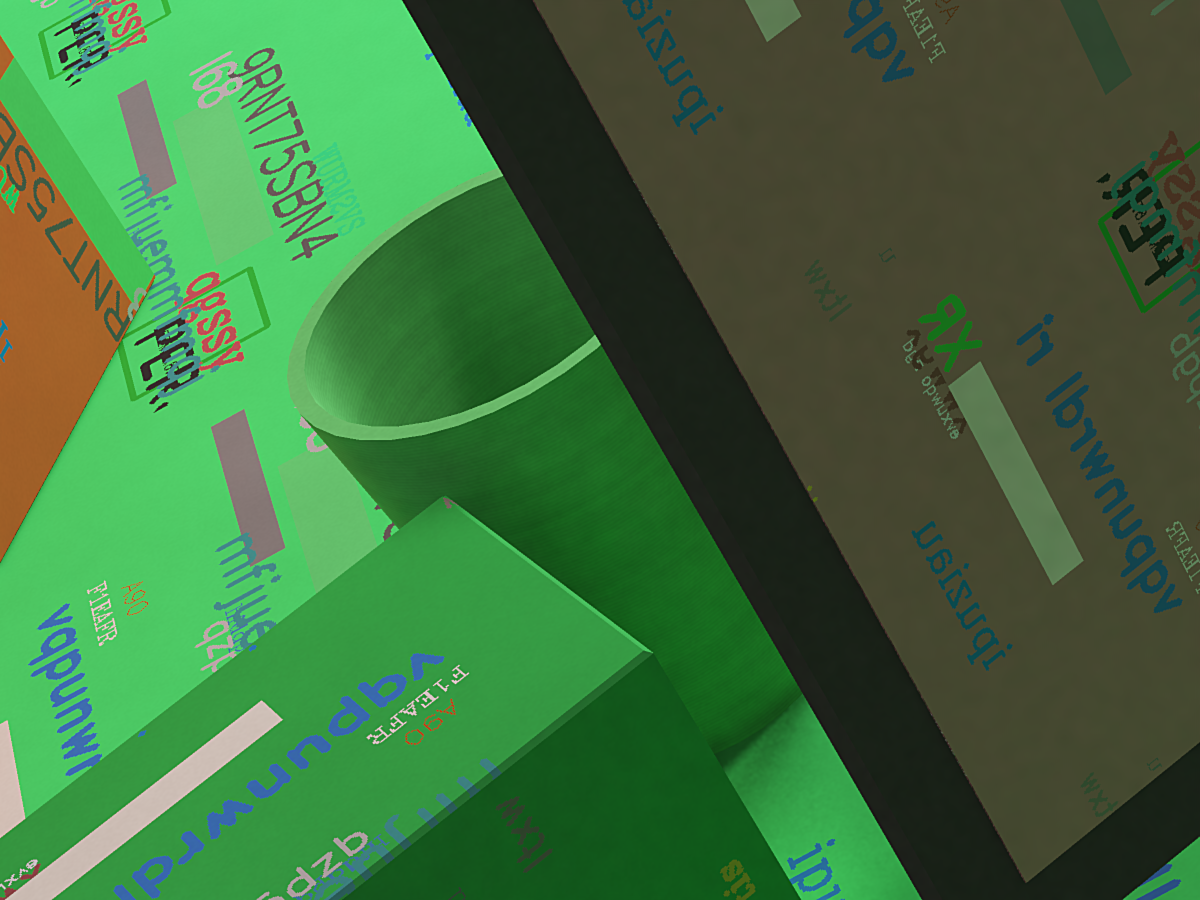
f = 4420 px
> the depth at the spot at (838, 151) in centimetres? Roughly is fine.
44 cm
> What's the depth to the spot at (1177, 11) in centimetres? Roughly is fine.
45 cm
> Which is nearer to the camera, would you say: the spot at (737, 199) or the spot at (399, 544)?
the spot at (737, 199)
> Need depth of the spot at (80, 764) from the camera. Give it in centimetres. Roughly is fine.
78 cm
